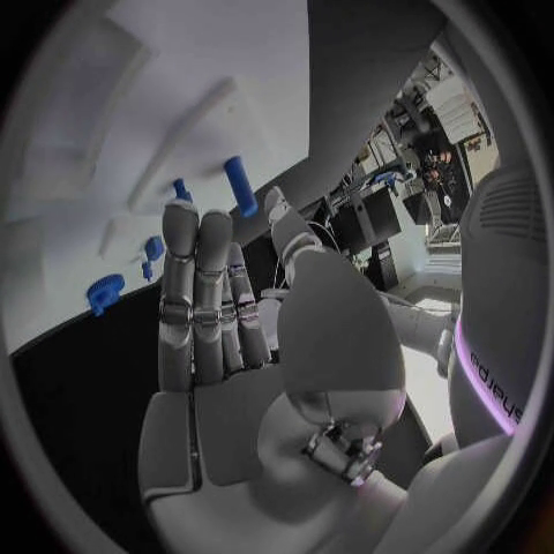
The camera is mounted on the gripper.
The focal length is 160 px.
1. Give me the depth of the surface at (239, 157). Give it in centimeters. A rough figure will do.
12cm
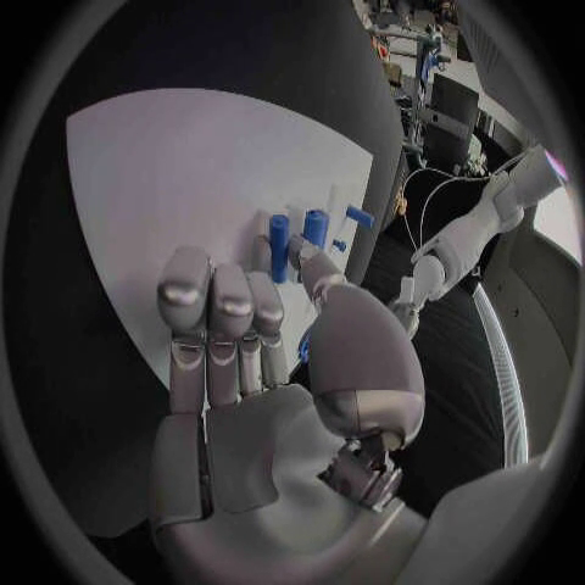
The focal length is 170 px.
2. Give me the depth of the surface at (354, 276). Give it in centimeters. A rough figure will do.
53cm
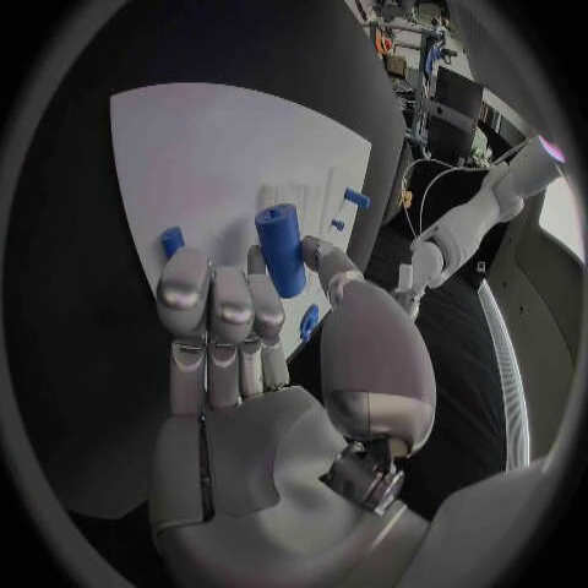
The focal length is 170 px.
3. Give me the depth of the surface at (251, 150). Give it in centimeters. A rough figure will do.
12cm
